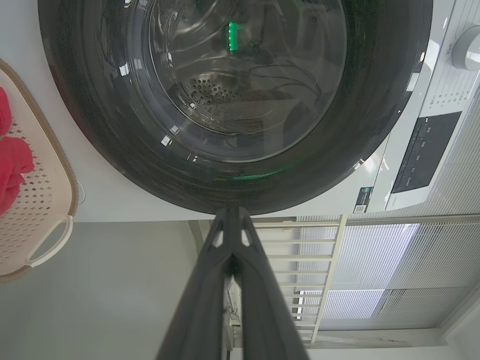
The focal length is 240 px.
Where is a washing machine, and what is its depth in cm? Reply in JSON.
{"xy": [274, 106], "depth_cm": 42.2}
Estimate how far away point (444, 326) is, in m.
2.086
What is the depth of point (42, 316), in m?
0.536
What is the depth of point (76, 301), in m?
0.650
